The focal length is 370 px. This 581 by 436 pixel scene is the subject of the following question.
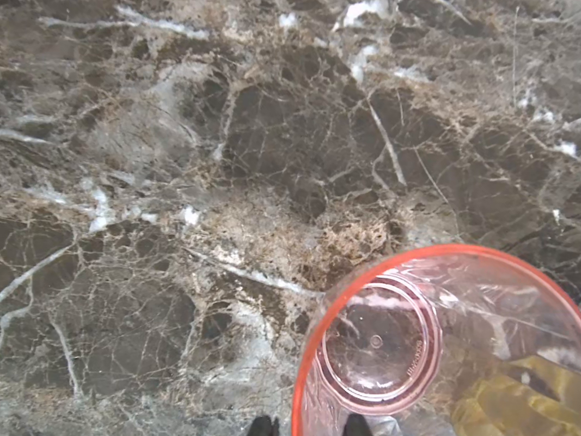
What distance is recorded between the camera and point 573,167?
18.6 centimetres

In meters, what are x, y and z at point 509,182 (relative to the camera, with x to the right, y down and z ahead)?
(0.114, -0.017, 0.186)

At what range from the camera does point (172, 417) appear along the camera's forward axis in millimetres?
175

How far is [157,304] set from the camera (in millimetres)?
180

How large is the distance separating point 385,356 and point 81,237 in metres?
0.16

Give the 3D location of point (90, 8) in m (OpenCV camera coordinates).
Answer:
(-0.100, -0.098, 0.192)

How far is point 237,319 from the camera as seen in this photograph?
0.588 ft

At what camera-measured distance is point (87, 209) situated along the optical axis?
0.602ft

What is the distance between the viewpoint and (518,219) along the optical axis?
0.604 feet

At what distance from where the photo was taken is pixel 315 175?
0.18m

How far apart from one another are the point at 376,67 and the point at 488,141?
69 millimetres

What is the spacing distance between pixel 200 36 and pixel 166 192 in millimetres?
76

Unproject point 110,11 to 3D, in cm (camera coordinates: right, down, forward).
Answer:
(-9.0, -9.7, 19.2)

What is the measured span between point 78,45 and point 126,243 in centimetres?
9.6

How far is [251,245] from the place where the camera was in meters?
0.18

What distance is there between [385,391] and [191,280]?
0.11 metres

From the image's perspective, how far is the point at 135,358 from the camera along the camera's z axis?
0.582 ft

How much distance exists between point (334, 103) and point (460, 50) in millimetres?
73
